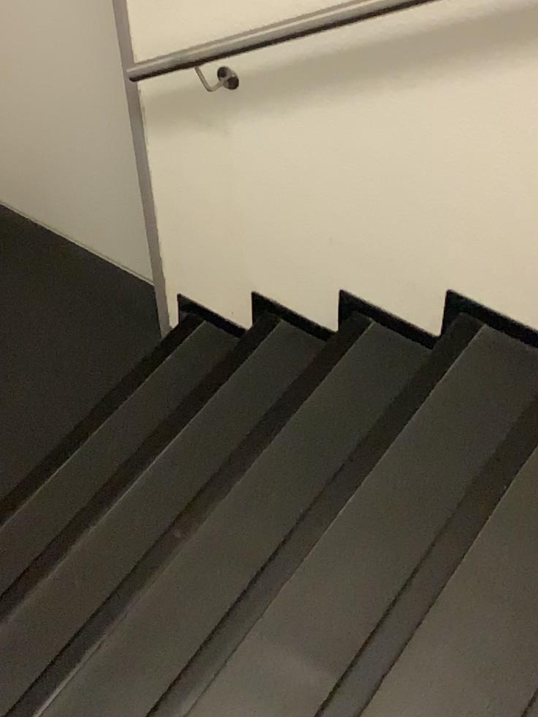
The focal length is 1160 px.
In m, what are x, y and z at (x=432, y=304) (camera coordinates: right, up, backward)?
(0.36, 0.12, -2.58)

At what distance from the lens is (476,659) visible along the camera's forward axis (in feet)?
6.07

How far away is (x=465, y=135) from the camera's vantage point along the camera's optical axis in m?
2.20

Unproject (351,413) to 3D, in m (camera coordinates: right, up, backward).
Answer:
(0.18, -0.12, -2.54)

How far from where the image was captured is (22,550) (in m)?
2.72

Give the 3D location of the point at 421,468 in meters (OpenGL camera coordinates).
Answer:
(0.30, -0.21, -2.30)

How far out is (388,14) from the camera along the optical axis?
6.86ft

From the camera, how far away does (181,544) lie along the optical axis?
242 centimetres

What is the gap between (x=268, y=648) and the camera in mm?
2057

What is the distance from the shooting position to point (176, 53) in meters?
2.53

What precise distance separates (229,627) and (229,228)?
110 centimetres

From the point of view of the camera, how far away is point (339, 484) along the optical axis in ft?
7.73

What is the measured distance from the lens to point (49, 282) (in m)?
3.56
